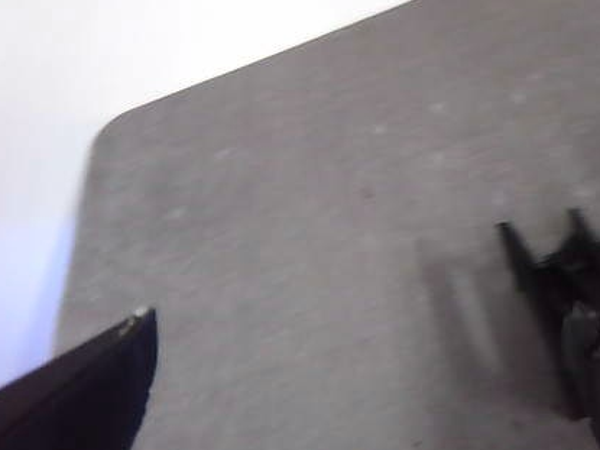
Give the 3D distance separating the surface at (313, 60) and the surface at (286, 9). Tell me briefly.

roughly 6.8 centimetres

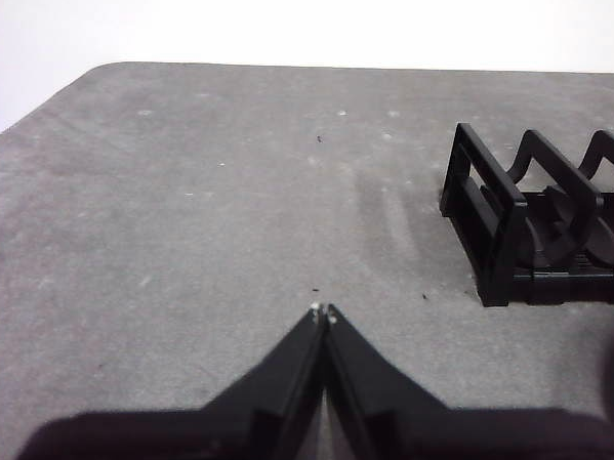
Give the 3D distance separating the surface at (288, 307) and the surface at (256, 65). Tell me briefly.

roughly 55.7 centimetres

